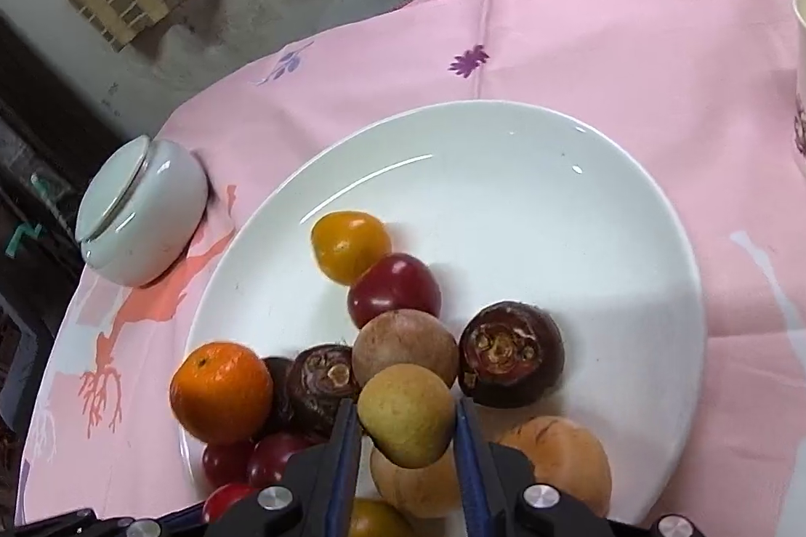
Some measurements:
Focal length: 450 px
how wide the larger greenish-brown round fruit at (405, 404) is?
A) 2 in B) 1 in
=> B
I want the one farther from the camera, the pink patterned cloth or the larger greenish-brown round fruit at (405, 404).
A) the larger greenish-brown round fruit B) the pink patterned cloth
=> B
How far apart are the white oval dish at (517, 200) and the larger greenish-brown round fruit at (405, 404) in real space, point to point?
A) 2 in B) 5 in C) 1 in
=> B
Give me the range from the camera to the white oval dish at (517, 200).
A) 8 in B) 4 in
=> A
